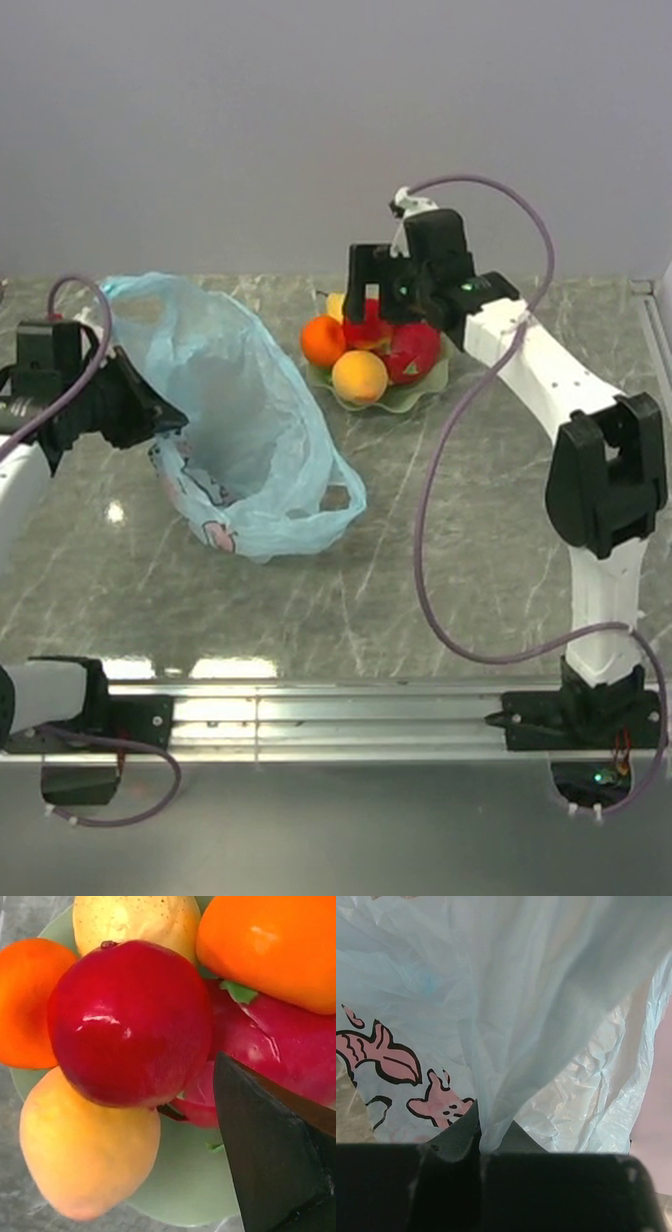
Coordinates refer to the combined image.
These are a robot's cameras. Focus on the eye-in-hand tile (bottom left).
(1) How far does the hand need to go straight ahead to be even with the top red apple located at [129, 1020]?
Solution: 0.8 inches
(2) gripper has to go left to reach the top red apple located at [129, 1020]?
Solution: no
(3) Could you work out how far sideways the hand has to go to line up with the plate located at [183, 1188]?
Solution: right: 2.1 inches
